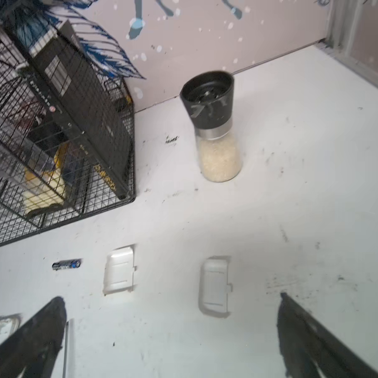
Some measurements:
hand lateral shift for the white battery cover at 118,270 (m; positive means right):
-0.07
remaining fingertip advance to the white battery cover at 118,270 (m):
0.15
